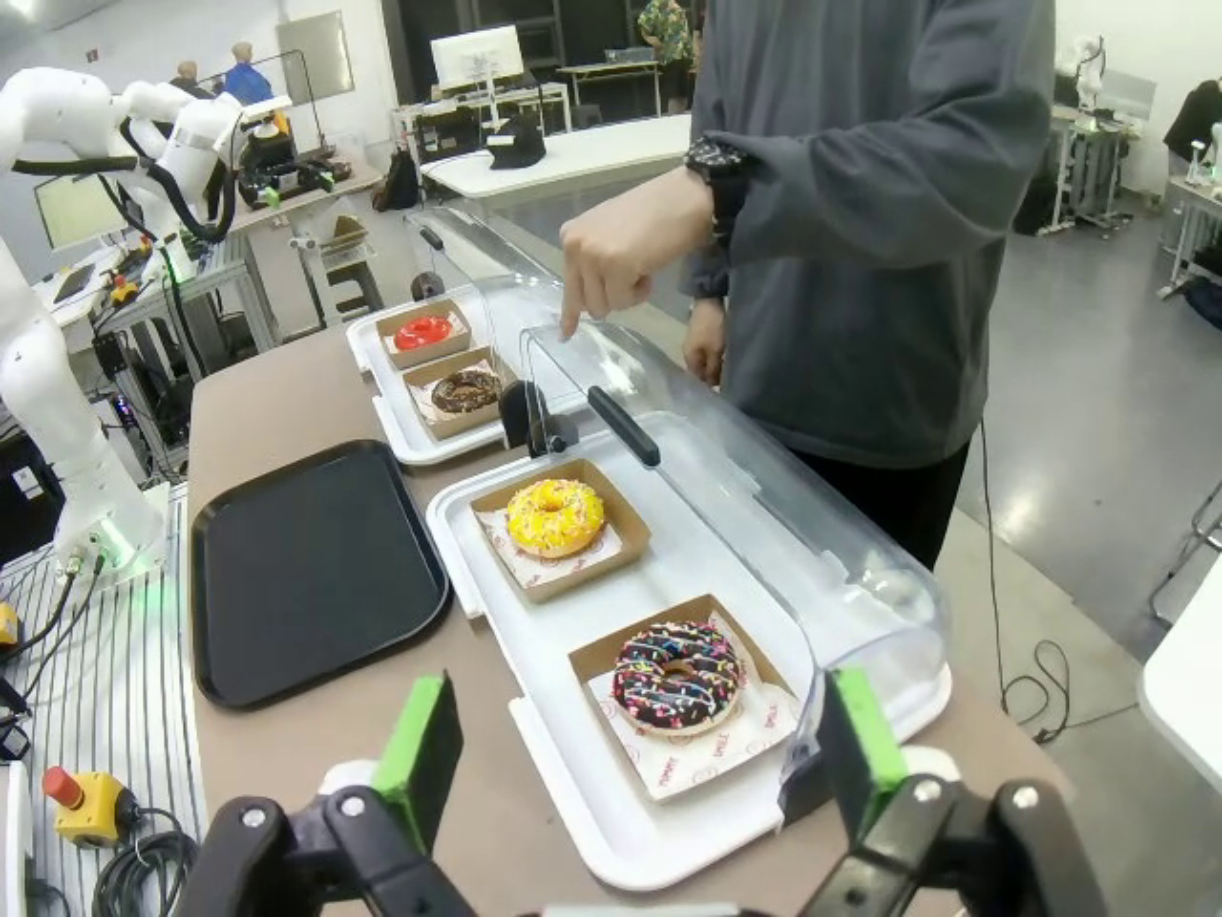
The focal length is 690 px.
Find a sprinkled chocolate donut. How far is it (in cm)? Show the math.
Position in the image: (676, 682)
Edge pixels: (613, 679), (741, 679)
Size in pixels = 741 - 613 = 128 px
Physical size ≈ 9.2 cm
Depth = focal length · physical size / size in pixels = 690 · 9.2 / 128 = 49.6 cm
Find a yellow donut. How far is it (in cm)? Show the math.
Position in the image: (558, 516)
Edge pixels: (508, 518), (604, 518)
Size in pixels = 604 - 508 = 96 px
Physical size ≈ 8.9 cm
Depth = focal length · physical size / size in pixels = 690 · 8.9 / 96 = 64.0 cm
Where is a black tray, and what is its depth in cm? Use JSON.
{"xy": [316, 564], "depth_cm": 66.0}
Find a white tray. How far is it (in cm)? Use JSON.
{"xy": [642, 845], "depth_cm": 39.8}
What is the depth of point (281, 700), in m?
0.528
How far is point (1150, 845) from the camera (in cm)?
91.2
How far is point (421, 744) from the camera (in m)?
0.112
